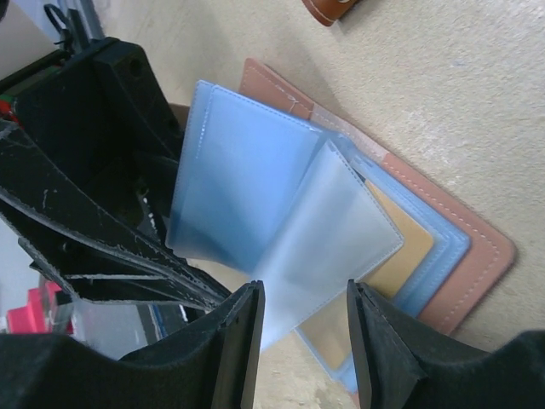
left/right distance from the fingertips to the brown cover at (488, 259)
Around 6.2 cm to the right.
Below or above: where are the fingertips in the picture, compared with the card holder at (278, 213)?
In the picture, the fingertips are below the card holder at (278, 213).
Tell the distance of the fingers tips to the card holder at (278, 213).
The fingertips are 4.6 cm from the card holder at (278, 213).
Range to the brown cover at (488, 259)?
12.4 cm from the camera.
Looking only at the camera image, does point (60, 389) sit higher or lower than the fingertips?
In the camera image, point (60, 389) appears lower than the fingertips.
